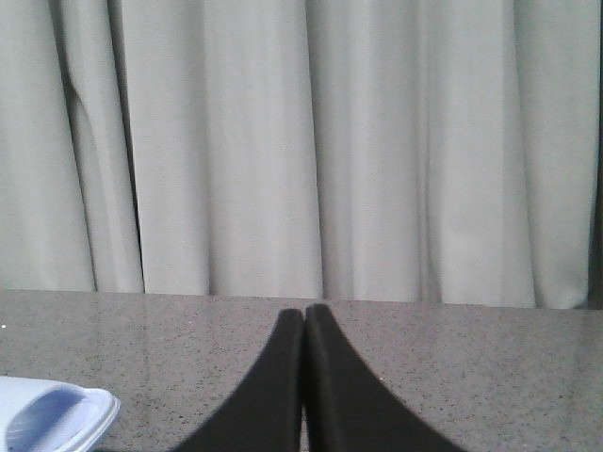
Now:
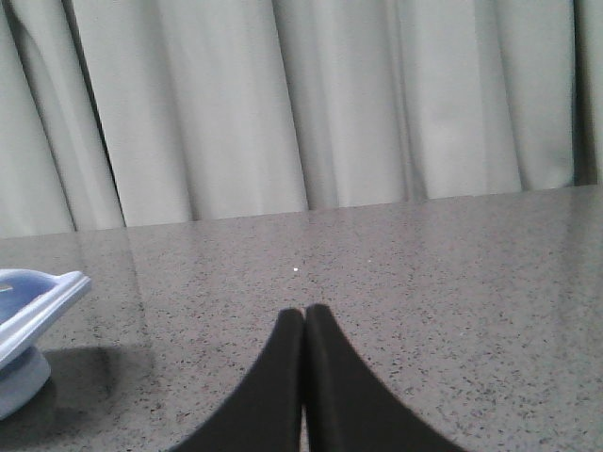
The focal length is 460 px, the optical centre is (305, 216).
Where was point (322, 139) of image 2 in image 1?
[345, 232]
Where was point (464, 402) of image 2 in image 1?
out of view
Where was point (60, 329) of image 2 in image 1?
hidden
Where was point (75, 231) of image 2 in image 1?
[96, 291]
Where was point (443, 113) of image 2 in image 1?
[464, 223]
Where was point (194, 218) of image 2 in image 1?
[211, 293]
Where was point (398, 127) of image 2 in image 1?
[419, 230]
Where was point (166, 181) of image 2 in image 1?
[189, 254]
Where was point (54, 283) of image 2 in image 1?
[85, 397]
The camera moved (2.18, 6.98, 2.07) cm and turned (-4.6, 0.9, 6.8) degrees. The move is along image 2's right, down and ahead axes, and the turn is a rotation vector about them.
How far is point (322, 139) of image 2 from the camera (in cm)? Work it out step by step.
In image 1: (345, 232)
Lens distortion: small
With the camera's turn undone = (345, 232) rotated by (4.6, -0.9, -6.8) degrees = (337, 191)
Disparity in y = 191 − 139 = 52 px
Pixels from centre = 191 − 216 = -25 px
Depth = (focal length × move down − pixels from centre × move ahead) / disparity = (460 × 6.98 − (-25) × 2.07) / 52 = (3210.8 − (-51.75)) / 52 = 3262.55 / 52 = 62.7 cm
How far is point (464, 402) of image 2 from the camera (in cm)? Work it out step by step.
In image 1: out of view, so can't triangulate
Depth ≈ 25.1 cm
